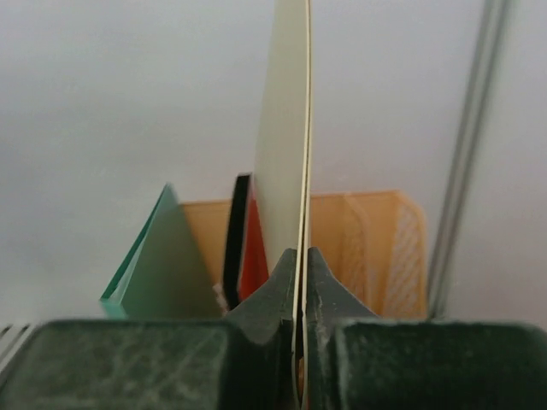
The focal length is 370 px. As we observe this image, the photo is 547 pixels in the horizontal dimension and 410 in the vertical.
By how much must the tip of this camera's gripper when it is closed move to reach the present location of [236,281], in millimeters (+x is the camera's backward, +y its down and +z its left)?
(-142, 40, 40)

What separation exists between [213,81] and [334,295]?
1.581 feet

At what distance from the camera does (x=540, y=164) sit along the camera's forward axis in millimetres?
425

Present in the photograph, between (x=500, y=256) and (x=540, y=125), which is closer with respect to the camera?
(x=540, y=125)

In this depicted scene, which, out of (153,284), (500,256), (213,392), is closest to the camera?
(213,392)

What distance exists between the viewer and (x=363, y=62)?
518 millimetres

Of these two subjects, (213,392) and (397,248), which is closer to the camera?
(213,392)

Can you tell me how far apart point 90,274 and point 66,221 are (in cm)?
10.1

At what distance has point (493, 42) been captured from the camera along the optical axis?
0.493 meters

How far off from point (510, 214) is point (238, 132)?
40.3cm

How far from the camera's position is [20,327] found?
67.8 centimetres

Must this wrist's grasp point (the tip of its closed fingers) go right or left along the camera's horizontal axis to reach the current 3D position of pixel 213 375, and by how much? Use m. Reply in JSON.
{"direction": "left", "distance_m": 0.017}

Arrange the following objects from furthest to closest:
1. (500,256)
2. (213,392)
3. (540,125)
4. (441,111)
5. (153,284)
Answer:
1. (441,111)
2. (500,256)
3. (540,125)
4. (153,284)
5. (213,392)

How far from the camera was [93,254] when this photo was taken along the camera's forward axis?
0.627 m

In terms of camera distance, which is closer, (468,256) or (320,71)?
(320,71)

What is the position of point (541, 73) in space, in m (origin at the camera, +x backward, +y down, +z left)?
(-0.421, -0.161, -0.326)

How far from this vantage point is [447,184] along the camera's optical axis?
23.66 inches

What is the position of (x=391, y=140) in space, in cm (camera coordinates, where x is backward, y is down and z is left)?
(-56.6, -10.1, -18.4)

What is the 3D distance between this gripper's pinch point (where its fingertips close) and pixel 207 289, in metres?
0.390

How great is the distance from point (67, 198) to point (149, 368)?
62.9cm

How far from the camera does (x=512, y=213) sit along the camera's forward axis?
1.570 ft

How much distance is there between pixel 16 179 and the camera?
1.870ft

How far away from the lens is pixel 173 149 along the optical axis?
559mm

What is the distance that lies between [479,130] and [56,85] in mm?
606

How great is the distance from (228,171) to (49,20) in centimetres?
29.2

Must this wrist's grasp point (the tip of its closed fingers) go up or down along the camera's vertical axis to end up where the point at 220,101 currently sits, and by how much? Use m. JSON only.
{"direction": "up", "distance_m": 0.167}

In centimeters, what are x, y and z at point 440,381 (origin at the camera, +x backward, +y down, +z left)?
(-2.9, 1.5, -1.4)
